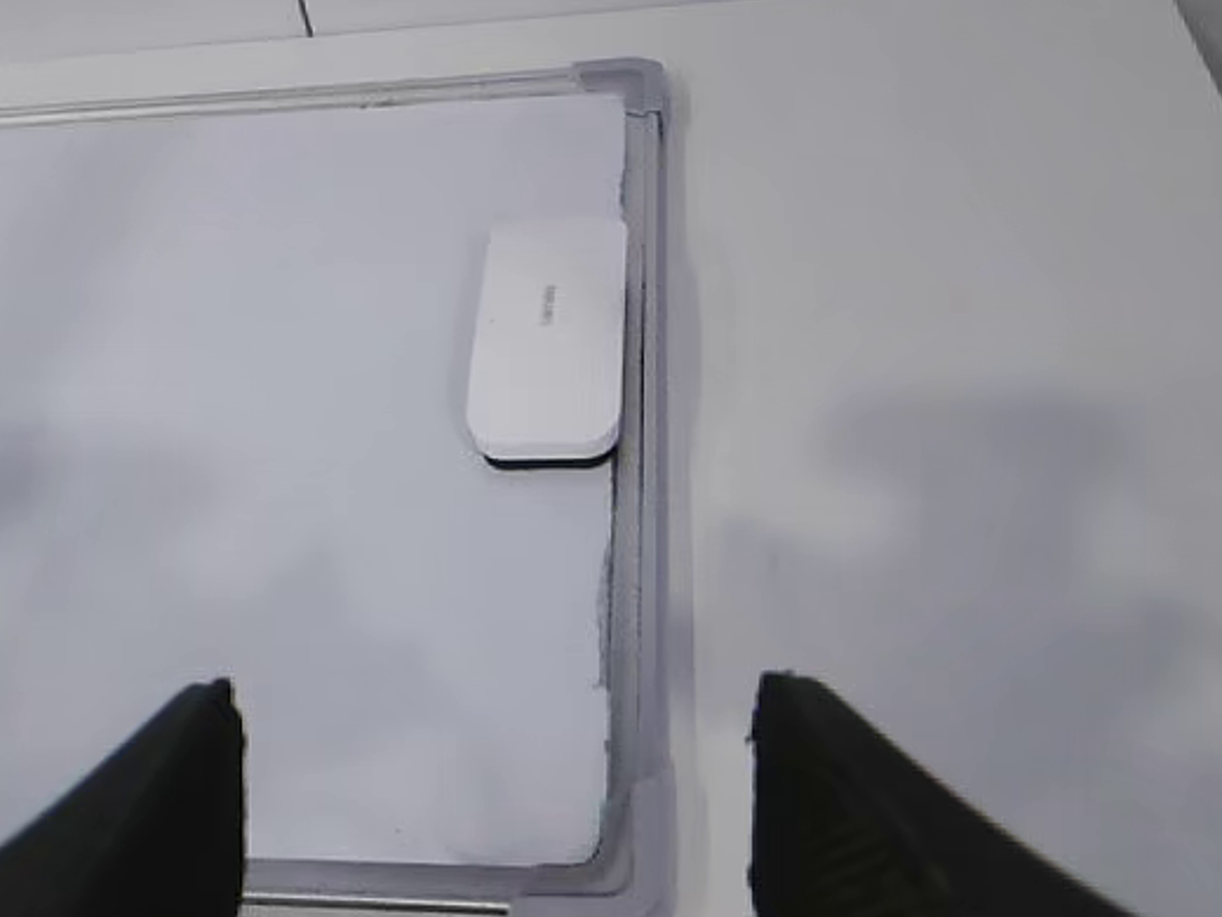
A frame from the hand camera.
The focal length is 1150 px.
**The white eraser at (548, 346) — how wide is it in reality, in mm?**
60 mm

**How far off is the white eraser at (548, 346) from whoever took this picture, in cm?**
46.4 cm

